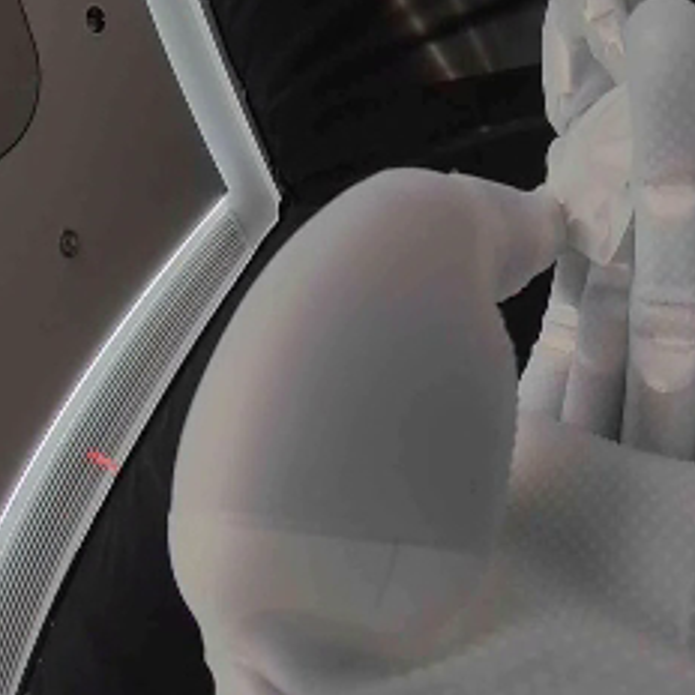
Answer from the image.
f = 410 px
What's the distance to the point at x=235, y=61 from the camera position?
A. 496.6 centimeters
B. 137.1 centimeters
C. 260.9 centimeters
B

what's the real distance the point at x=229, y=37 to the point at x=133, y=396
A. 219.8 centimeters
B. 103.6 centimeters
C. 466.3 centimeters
B

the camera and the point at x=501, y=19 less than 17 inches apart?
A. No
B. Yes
A

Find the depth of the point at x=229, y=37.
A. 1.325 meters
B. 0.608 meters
A

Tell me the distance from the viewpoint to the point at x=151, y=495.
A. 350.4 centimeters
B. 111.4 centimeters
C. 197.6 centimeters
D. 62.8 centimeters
B

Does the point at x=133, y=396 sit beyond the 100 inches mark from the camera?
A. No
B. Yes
A

